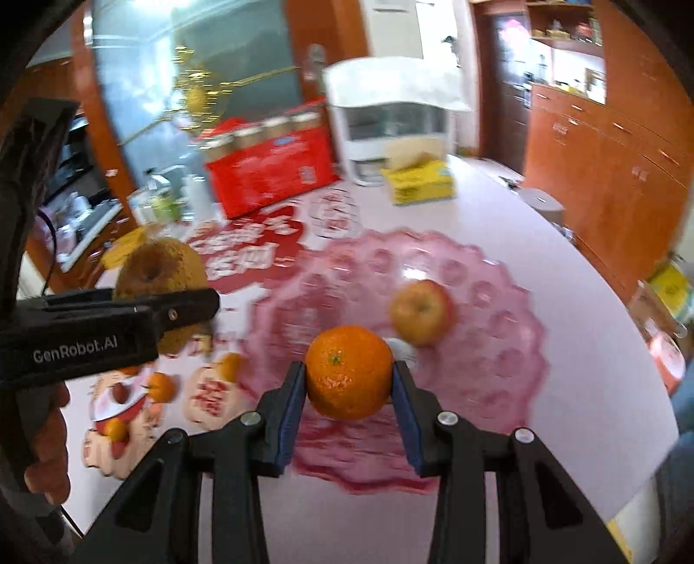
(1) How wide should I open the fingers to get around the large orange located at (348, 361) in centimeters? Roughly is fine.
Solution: 4 cm
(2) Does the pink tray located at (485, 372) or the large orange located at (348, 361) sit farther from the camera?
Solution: the pink tray
